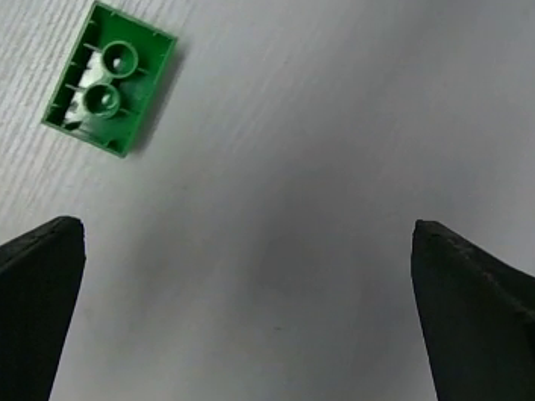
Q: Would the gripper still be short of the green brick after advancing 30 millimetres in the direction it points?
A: Yes
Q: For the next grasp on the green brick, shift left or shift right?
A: Left
